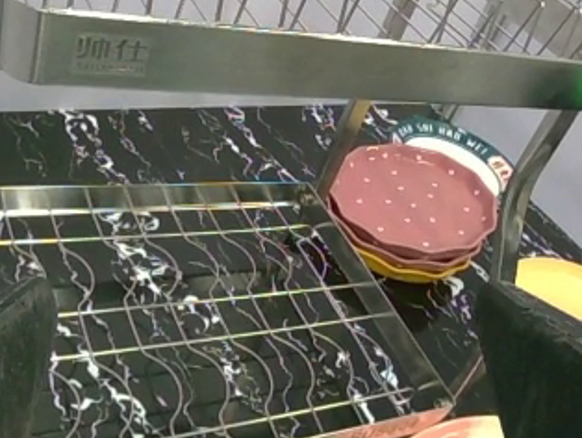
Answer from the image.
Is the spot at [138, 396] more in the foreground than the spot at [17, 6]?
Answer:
No
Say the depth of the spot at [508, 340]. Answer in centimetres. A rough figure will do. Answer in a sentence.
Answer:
The estimated depth of the spot at [508, 340] from the camera is 13 centimetres.
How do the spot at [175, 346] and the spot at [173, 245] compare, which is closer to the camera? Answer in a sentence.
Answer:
Of the spot at [175, 346] and the spot at [173, 245], the camera is closer to the spot at [175, 346].
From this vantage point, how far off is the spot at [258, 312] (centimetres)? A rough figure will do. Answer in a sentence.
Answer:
The distance between the lens and the spot at [258, 312] is 69 centimetres.
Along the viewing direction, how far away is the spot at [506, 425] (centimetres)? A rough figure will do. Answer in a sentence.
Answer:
From the viewpoint of this photo, the spot at [506, 425] is 14 centimetres away.
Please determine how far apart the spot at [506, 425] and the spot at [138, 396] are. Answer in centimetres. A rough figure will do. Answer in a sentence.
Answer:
The real-world distance between the spot at [506, 425] and the spot at [138, 396] is approximately 48 centimetres.
